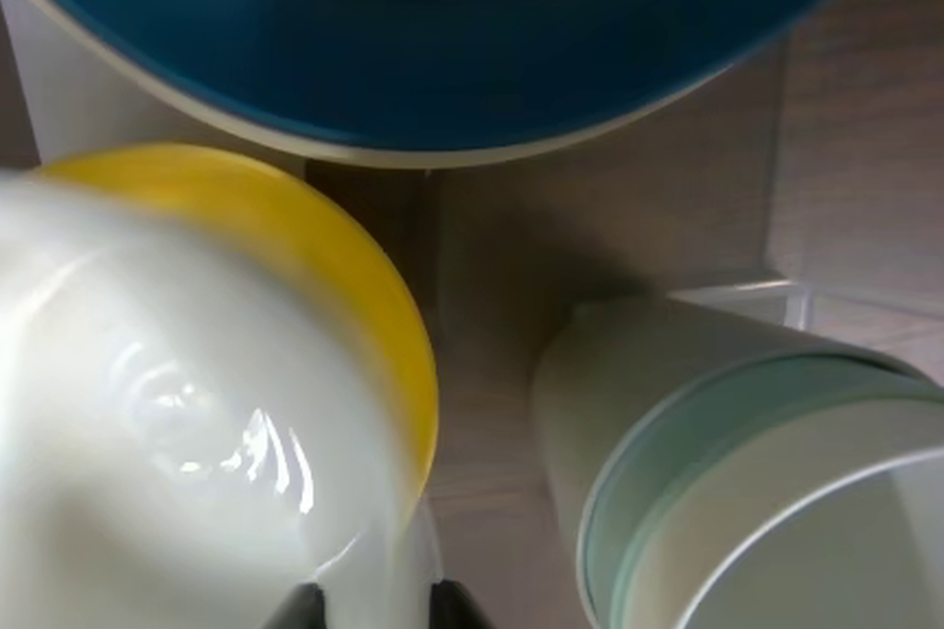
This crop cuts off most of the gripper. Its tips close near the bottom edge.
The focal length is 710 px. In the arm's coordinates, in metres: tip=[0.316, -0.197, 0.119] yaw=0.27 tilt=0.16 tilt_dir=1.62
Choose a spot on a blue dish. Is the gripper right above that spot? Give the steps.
Blue dish: pixel (375, 60)
Spot straight below the gripper: (368, 354)
Error right in the image ≈ 0.000 m
Error up in the image ≈ 0.079 m
Image right, in the arm's axes = (cos(yaw), sin(yaw)) = (cos(0.27), sin(0.27)) = (0.964, 0.267)
Image up, in the arm's axes = (-sin(yaw), cos(yaw)) = (-0.267, 0.964)
Move = error right · image right + error up · image up = 0.000 · (0.964, 0.267) + 0.079 · (-0.267, 0.964) = (-0.021, 0.076) m
Goal = tip + move = (0.316, -0.197) + (-0.021, 0.076) = (0.295, -0.121) m
Length of the move = √((-0.021)² + 0.076²) = 0.079 m
Lined up (within 0.02 m)? 0.079 ≥ 0.02, so no
